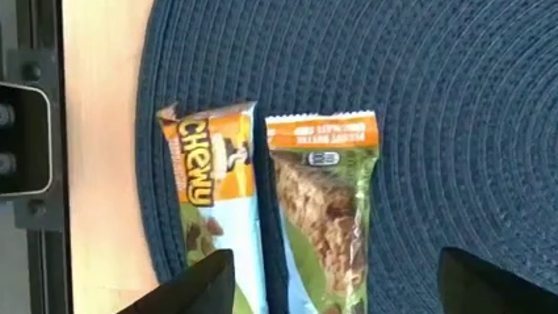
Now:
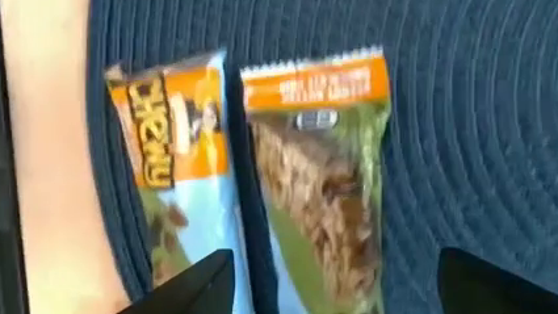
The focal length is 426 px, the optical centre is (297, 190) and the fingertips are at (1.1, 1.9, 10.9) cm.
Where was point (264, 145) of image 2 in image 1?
[283, 175]
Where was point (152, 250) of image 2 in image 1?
[188, 252]
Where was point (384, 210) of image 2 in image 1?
[370, 227]
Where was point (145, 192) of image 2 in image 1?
[186, 207]
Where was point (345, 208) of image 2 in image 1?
[343, 225]
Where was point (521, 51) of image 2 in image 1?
[474, 116]
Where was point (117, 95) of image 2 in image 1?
[169, 131]
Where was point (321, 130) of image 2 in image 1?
[326, 166]
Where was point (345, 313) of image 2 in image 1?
[340, 303]
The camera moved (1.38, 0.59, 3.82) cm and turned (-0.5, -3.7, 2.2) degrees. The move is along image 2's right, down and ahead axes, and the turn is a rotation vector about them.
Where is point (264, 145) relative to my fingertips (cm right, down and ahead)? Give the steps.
Match in image 1: (283, 175)
Lens distortion: small
Corrected for the turn = (283, 175) rotated by (0.5, 3.7, -2.2) degrees = (310, 171)
Shift in x = 310 - 264 = 46 px
Pixels from centre = 310 - 297 = 13 px
Depth = (focal length · move right - pixels from centre · move ahead) / shift = (426 · 1.38 - 13 · 3.82) / 46 = (587.88 - 49.66) / 46 = 538.22 / 46 = 11.7 cm
Right of the camera = (x - centre x) · depth / focal length = (264 - 297) · 11.7 / 426 = -0.9 cm
Down from the camera = (y - centre y) · depth / focal length = (145 - 190) · 11.7 / 426 = -1.2 cm
From the fingertips = (right, down, depth) - fingertips = (-0.9, -1.2, 11.7) - (1.1, 1.9, 10.9) = (-2.0, -3.1, 0.8) cm
Between the fingers? no
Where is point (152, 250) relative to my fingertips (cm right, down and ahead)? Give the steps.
Match in image 1: (188, 252)
Lens distortion: small
Corrected for the turn = (188, 252) rotated by (0.5, 3.7, -2.2) degrees = (219, 251)
Shift in x = 219 - 152 = 67 px
Pixels from centre = 219 - 297 = -78 px
Depth = (focal length · move right - pixels from centre · move ahead) / shift = (426 · 1.38 - (-78) · 3.82) / 67 = (587.88 - (-297.96)) / 67 = 885.84 / 67 = 13.2 cm
Right of the camera = (x - centre x) · depth / focal length = (152 - 297) · 13.2 / 426 = -4.5 cm
Down from the camera = (y - centre y) · depth / focal length = (250 - 190) · 13.2 / 426 = 1.9 cm
From the fingertips = (right, down, depth) - fingertips = (-4.5, 1.9, 13.2) - (1.1, 1.9, 10.9) = (-5.6, 0.0, 2.3) cm
Between the fingers? no
